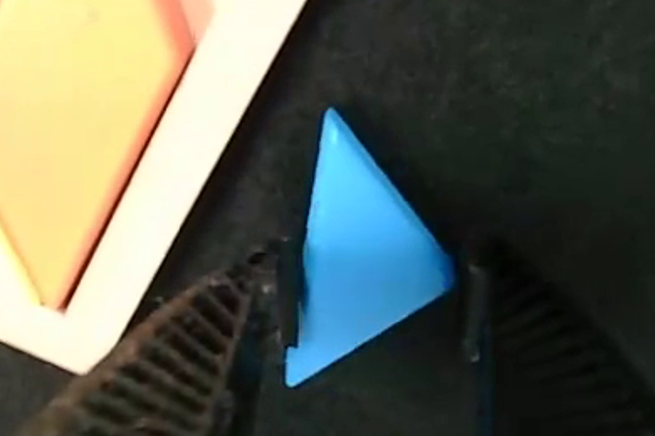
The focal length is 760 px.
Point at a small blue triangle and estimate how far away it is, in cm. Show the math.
Pixel: (375, 265)
Edges: (305, 246), (452, 269)
Apparent size = sqrt((452 - 305)^2 + (269 - 246)^2) = 149 px
True size: about 2.4 cm
Distance = focal length * true size / apparent size = 760 * 2.4 / 149 = 12.2 cm
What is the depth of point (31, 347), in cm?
12.9
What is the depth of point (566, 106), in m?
0.119
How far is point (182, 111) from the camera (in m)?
0.112
